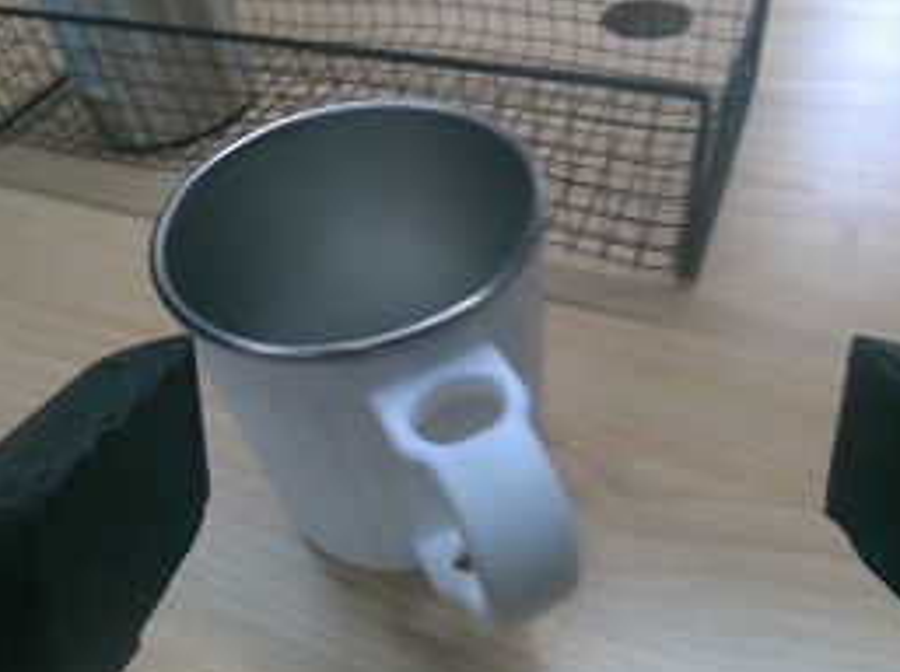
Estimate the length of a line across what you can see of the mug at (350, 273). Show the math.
True size ≈ 12.4 cm
Opposite edges: (334, 107), (381, 570)
Apparent size = √((381 − 334)² + (570 − 107)²) = 465 px
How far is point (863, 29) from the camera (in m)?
0.385
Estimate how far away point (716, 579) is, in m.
0.205
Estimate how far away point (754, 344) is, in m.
0.257
